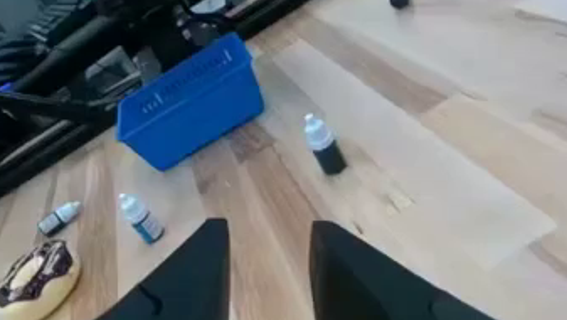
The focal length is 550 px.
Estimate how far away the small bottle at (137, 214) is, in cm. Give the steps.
True size ~ 5.2 cm
Edge pixels: (119, 195), (159, 238)
Apparent size = sqrt((159 - 119)**2 + (238 - 195)**2) = 59 px
Distance from the camera = focal length * true size / apparent size = 550 * 5.2 / 59 = 48.5 cm
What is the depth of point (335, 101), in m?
0.48
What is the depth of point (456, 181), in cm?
32.8
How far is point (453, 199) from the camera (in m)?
0.32
